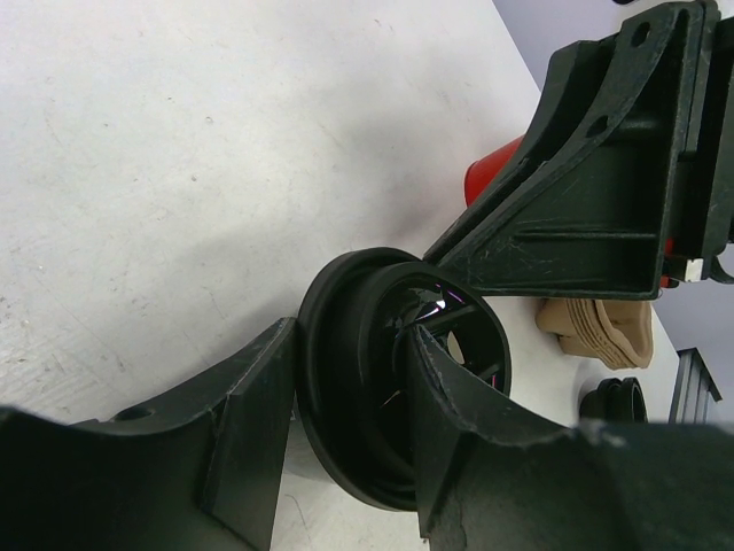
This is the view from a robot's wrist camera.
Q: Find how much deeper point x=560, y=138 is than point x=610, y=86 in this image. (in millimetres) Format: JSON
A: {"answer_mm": 30}
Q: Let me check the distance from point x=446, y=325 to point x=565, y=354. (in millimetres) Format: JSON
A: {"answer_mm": 305}
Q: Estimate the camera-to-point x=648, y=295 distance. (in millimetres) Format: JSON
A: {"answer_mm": 161}
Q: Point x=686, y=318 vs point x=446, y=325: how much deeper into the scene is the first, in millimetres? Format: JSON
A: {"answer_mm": 502}
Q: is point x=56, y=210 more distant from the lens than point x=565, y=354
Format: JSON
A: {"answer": false}
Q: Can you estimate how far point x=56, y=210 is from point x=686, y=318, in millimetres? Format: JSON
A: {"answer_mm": 770}
